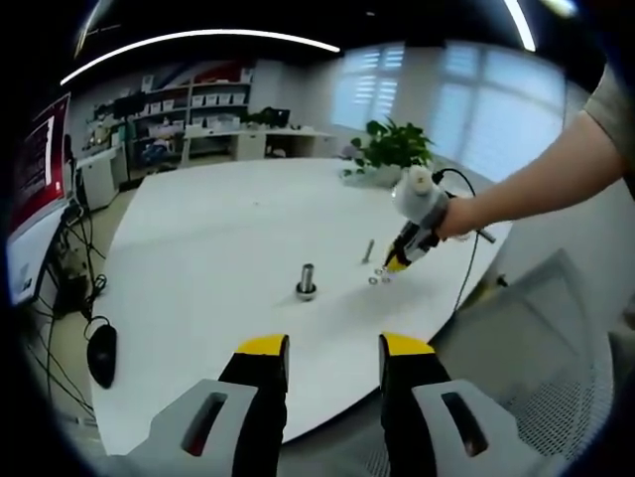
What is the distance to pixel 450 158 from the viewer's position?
2.125 m

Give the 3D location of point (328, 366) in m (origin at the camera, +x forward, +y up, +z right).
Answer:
(0.258, -0.172, -0.002)

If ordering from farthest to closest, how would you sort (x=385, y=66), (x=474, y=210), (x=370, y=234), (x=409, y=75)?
(x=385, y=66), (x=409, y=75), (x=370, y=234), (x=474, y=210)

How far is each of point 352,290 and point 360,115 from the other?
365.0 centimetres

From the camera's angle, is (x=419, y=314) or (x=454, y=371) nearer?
(x=454, y=371)

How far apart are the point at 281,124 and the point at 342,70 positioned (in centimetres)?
179.3

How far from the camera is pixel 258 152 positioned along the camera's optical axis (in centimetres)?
277.6

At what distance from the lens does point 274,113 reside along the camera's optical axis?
320.7cm

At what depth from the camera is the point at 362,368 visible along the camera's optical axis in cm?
26.1

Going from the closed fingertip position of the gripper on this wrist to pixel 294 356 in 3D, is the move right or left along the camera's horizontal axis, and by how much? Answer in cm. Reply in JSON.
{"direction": "left", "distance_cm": 4.9}

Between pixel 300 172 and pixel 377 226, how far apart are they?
1.774ft

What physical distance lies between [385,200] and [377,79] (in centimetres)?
319.6

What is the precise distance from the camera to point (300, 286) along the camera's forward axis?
0.354 metres

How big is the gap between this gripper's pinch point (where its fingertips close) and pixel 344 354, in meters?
0.193

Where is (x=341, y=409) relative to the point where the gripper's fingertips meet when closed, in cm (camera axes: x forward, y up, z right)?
(8.1, -16.1, 1.7)

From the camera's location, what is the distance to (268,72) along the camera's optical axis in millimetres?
3844

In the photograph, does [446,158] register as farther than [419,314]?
Yes

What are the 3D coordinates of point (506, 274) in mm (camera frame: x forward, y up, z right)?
(1658, -343, 1888)

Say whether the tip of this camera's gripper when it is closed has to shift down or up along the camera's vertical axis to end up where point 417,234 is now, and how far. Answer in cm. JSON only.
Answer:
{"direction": "up", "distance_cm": 6.5}

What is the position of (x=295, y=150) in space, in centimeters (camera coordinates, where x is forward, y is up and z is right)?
(362.7, 171.4, -66.0)

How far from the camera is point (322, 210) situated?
665 mm

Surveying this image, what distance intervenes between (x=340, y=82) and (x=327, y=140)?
5.290 feet

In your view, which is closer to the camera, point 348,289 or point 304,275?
point 304,275

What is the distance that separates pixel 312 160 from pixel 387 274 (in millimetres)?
1028

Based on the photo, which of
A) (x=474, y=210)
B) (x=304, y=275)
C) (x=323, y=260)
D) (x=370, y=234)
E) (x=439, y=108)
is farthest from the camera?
(x=439, y=108)

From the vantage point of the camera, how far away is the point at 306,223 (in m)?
0.575

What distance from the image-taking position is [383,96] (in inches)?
106.31
